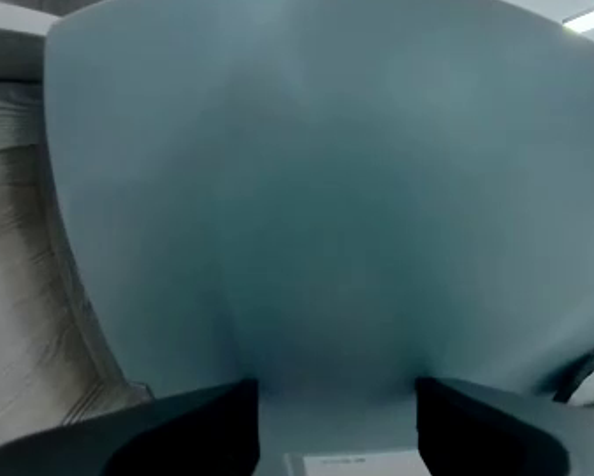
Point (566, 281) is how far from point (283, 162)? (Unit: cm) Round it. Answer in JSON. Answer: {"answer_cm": 11}
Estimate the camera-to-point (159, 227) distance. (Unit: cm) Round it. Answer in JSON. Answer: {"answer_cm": 9}
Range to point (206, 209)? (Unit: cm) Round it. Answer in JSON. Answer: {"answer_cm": 9}
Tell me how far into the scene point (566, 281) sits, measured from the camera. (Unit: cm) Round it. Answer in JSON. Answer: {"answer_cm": 7}
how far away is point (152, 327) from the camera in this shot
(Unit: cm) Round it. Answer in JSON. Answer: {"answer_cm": 10}
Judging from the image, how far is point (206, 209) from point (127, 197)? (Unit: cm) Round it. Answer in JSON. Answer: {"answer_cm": 3}
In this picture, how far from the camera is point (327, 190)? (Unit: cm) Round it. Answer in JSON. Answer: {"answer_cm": 8}
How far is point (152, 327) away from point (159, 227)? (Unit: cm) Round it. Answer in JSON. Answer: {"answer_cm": 4}
